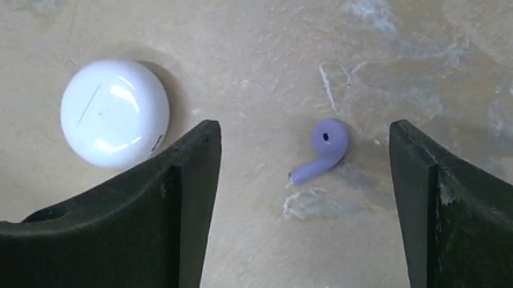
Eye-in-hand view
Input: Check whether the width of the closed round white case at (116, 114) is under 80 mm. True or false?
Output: true
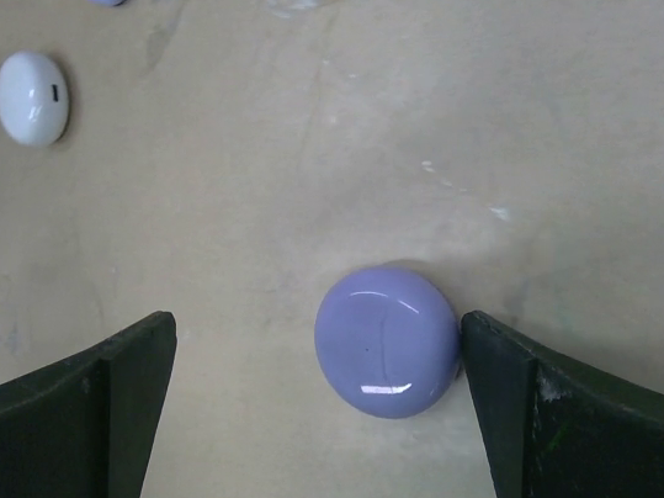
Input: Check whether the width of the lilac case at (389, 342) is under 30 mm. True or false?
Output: false
